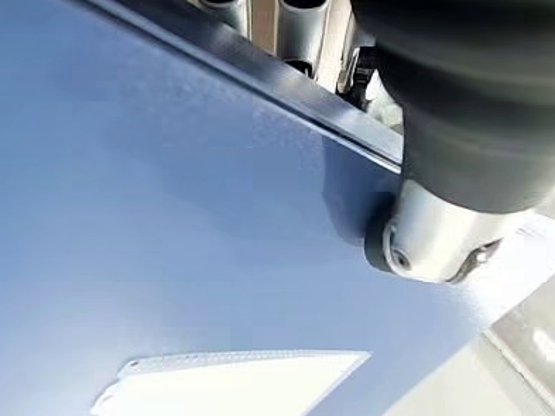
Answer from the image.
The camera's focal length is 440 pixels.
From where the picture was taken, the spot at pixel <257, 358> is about 0.15 m away.
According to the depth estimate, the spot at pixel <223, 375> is 0.15 m from the camera.
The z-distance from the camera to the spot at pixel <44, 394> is 0.11 m.
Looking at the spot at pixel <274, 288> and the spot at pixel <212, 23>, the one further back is the spot at pixel <274, 288>.
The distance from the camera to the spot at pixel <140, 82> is 0.07 m.
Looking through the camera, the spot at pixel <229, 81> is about 0.08 m away.
